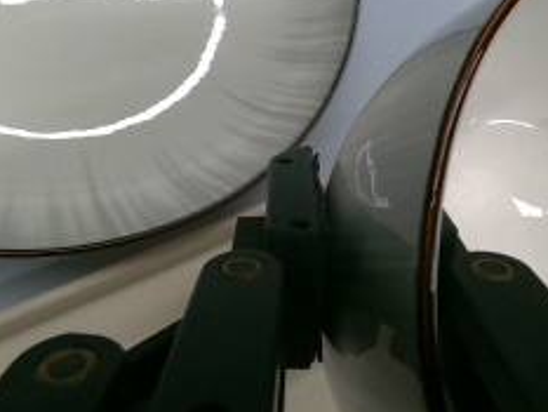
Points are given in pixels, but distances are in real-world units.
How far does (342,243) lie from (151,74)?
9.3cm

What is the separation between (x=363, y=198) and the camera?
0.087 meters

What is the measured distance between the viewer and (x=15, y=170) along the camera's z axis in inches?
5.24

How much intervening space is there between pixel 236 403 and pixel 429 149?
0.147ft

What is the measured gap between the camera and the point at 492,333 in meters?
0.060

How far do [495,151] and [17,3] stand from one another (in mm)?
148

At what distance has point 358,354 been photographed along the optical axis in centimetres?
8.4

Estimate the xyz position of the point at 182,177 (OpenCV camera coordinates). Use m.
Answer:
(-0.025, -0.008, 0.141)

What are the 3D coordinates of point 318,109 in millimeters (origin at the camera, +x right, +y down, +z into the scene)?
(13, -28, 147)

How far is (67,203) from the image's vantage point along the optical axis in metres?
0.131

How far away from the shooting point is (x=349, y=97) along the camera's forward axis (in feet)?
0.626

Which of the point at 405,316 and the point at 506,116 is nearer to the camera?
the point at 405,316

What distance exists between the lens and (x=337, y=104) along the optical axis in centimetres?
18.8

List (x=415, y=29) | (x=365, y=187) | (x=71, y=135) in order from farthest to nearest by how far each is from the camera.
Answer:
(x=415, y=29) → (x=71, y=135) → (x=365, y=187)

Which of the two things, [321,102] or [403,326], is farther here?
[321,102]

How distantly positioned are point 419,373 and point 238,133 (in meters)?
0.096

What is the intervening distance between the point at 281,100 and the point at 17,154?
73mm

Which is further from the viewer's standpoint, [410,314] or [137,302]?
[137,302]

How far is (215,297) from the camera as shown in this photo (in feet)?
0.225

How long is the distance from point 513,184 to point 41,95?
147mm

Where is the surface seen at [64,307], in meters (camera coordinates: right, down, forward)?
(-0.054, 0.026, 0.135)

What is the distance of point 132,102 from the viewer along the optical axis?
15.0 centimetres

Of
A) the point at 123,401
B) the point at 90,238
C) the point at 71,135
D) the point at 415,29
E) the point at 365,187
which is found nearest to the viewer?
the point at 123,401
